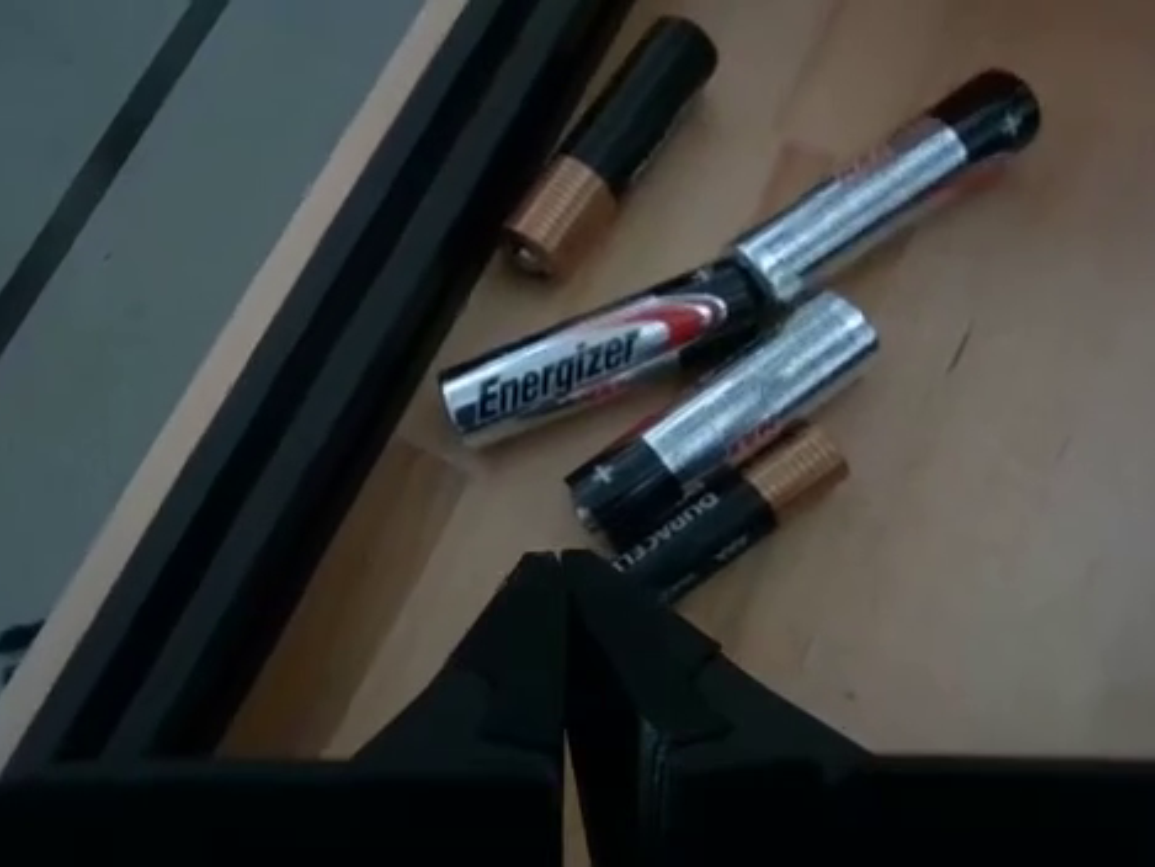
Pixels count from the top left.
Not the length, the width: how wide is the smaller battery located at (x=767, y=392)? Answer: 1.2 cm
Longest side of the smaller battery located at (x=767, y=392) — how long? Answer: 5.0 cm
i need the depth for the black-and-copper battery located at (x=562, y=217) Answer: 12.9 cm
